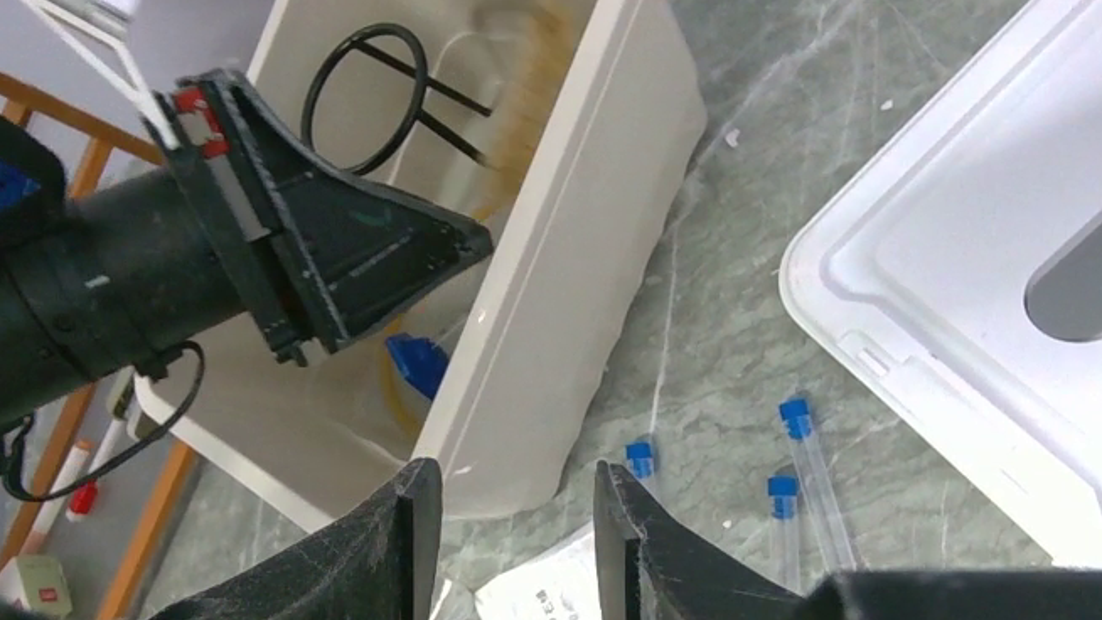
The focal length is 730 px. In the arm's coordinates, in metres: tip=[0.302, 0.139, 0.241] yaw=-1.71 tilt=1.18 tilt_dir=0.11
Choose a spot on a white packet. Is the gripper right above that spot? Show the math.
White packet: pixel (540, 612)
Where the gripper would land: (786, 533)
Offset right in the picture ≈ -0.136 m
Offset up in the picture ≈ -0.039 m
Picture right, in the arm's axes = (cos(yaw), sin(yaw)) = (cos(-1.71), sin(-1.71)) = (-0.139, -0.990)
Picture up, in the arm's axes = (-sin(yaw), cos(yaw)) = (0.990, -0.139)
Move = offset right * picture right + offset up * picture up = -0.136 * (-0.139, -0.990) + (-0.039) * (0.990, -0.139) = (-0.020, 0.140) m
Target = tip + move = (0.302, 0.139) + (-0.020, 0.140) = (0.282, 0.279) m
Length of the move = sqrt((-0.020)^2 + 0.140^2) = 0.141 m
Lined up (within 0.02 m)? 0.141 >= 0.02, so no
